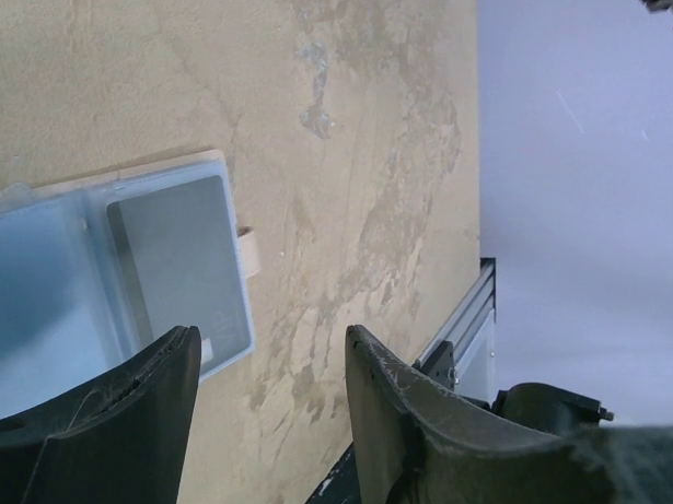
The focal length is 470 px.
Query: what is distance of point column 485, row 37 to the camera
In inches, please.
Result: About 22.3 inches from the camera.
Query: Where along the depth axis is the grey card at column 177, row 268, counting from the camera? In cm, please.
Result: It's 18.8 centimeters away.
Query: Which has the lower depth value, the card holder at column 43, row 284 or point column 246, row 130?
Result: The card holder at column 43, row 284, by the look of it.
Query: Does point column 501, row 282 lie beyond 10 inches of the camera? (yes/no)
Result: yes
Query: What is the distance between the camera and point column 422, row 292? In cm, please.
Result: Looks like 46.8 centimeters.
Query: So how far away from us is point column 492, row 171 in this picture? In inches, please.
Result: Point column 492, row 171 sits about 24.3 inches away.
